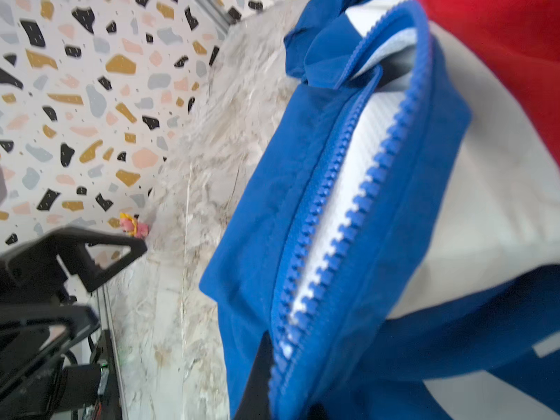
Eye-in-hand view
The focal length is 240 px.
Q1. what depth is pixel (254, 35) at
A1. Pixel (254, 35) sits about 0.493m away.

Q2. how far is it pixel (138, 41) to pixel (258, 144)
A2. ~0.455m

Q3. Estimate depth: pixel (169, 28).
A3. Depth: 0.581m.

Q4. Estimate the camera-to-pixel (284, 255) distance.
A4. The depth is 0.080m.

